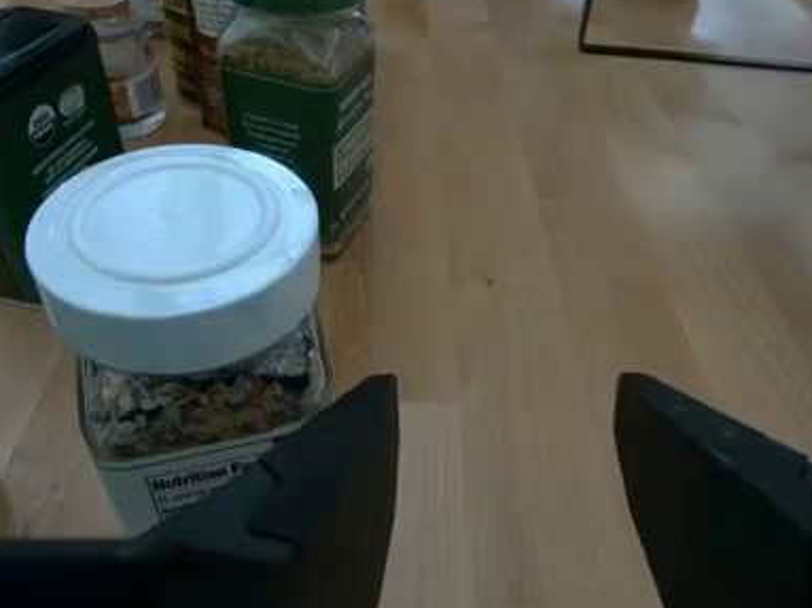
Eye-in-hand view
- how far sideways is the white-lidded jar at x=174, y=231 from the tool tip
- Left by 2.1 inches.
- In the wrist camera, up or down from the end effector centerline, how far is the white-lidded jar at x=174, y=231?
- Up by 1.0 inches.
